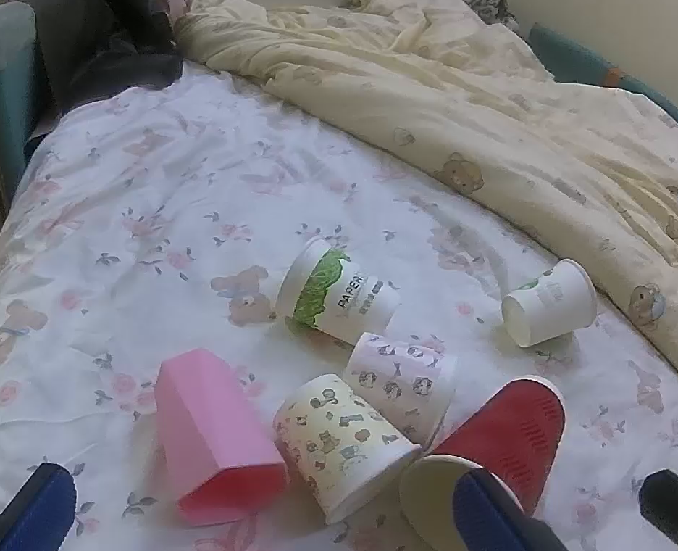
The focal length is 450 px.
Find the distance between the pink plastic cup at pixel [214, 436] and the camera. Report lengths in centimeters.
21.2 centimeters.
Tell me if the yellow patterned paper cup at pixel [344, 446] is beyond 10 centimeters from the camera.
Yes
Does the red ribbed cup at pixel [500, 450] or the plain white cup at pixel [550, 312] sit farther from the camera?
Looks like the plain white cup.
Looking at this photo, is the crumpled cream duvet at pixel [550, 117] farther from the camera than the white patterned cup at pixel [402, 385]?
Yes
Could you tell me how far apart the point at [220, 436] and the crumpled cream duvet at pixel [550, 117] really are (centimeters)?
Somewhere around 89.6 centimeters.
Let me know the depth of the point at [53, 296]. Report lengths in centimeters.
Looks like 30.6 centimeters.
